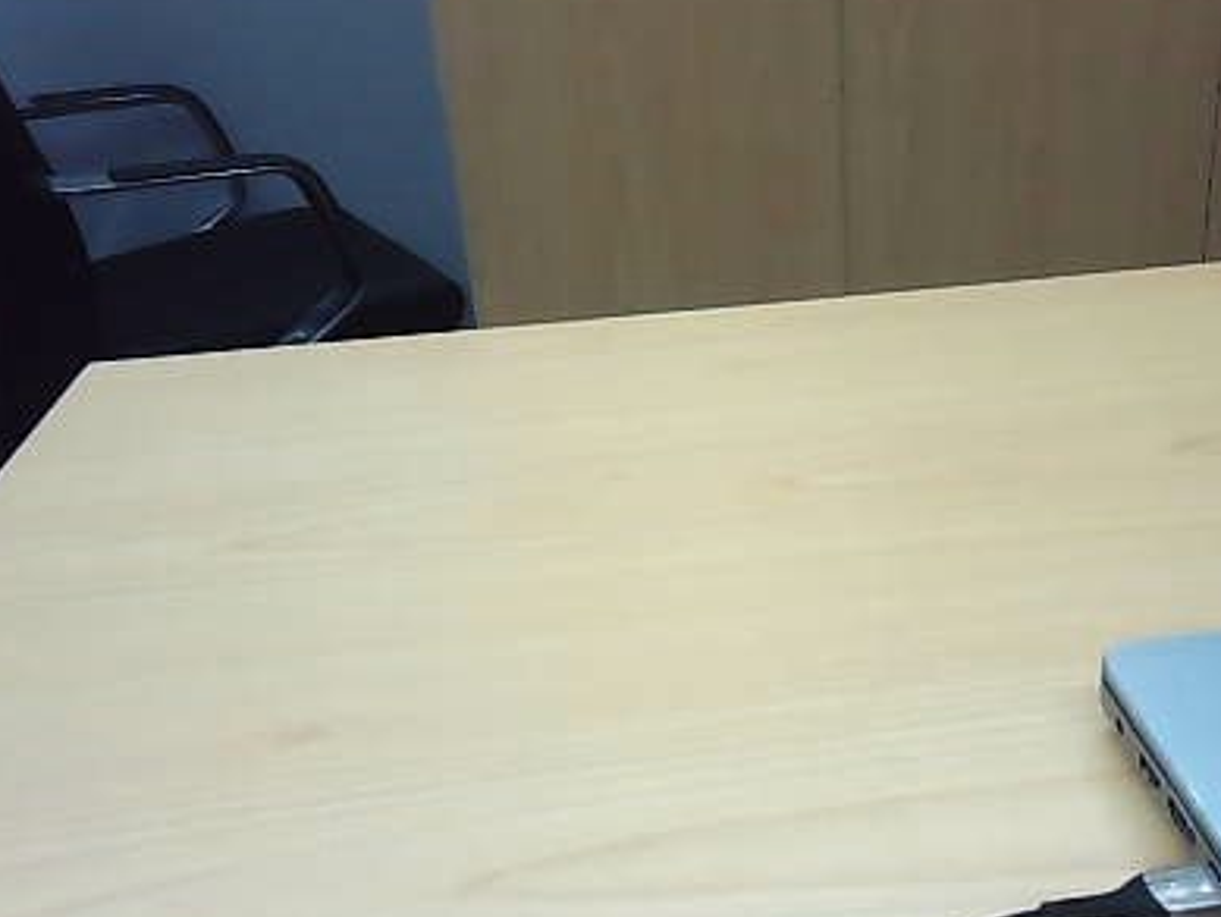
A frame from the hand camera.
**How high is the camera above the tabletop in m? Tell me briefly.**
The camera is 0.234 m above the tabletop.

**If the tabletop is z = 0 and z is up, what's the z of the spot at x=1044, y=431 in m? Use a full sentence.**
Measured up from the tabletop, the spot at x=1044, y=431 is at 0.000 m.

